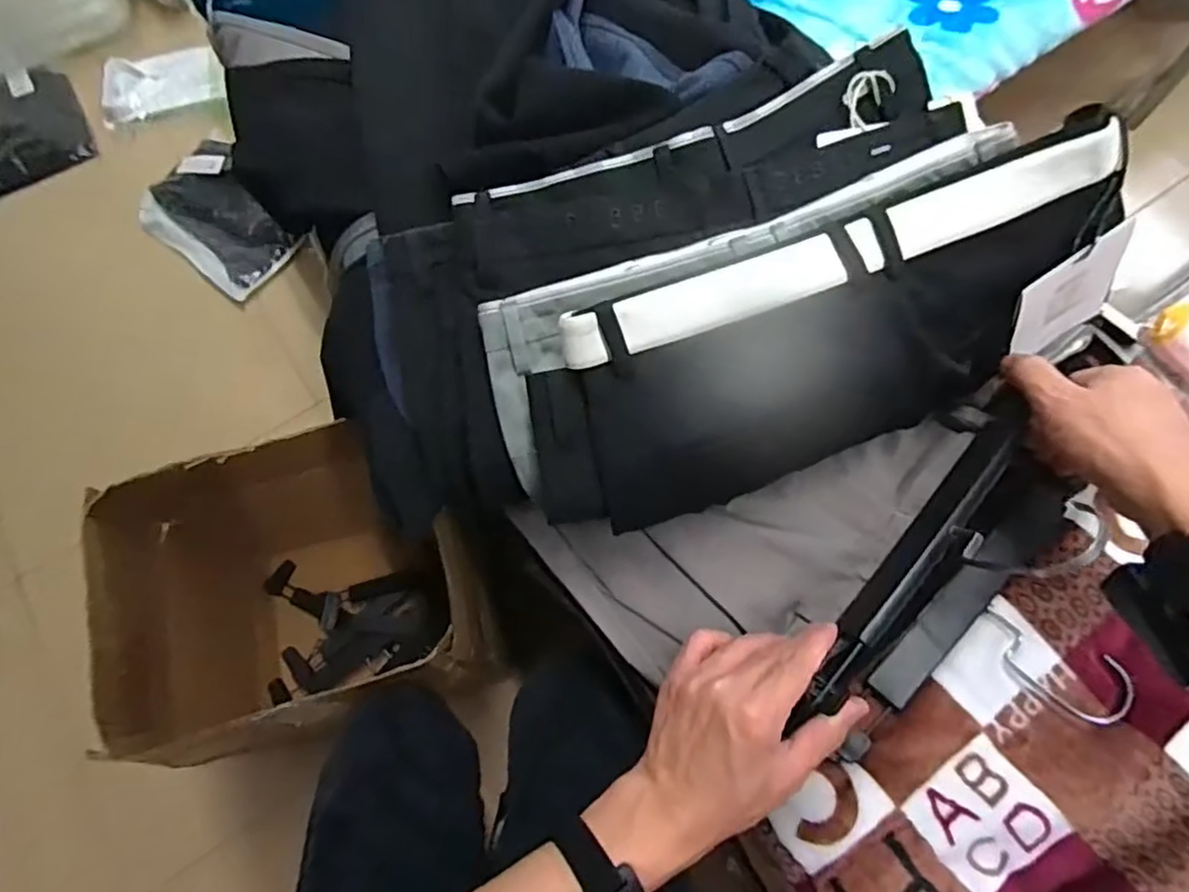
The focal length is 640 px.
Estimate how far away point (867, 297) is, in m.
0.410
